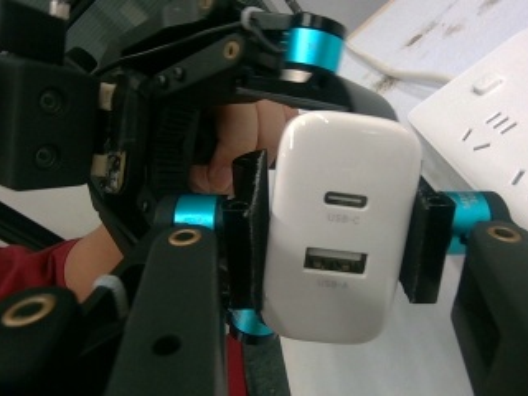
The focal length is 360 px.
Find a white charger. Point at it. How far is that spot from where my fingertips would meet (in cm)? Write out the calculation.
Where the fingertips would meet: pixel (323, 218), depth ≈ 11.2 cm
White charger: pixel (345, 226), depth ≈ 8.6 cm
Forward = object depth - fingertip depth = 8.6 - 11.2 = -2.6 cm
Right of the fingertips ≈ 0.3 cm
Down from the fingertips ≈ 0.1 cm
Straight-line distance = √(forward² + right² + down²) = √((-2.6)² + 0.3² + 0.1²) = 2.6 cm
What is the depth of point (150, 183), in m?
0.140
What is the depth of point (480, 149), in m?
0.170
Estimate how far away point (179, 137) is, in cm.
14.4
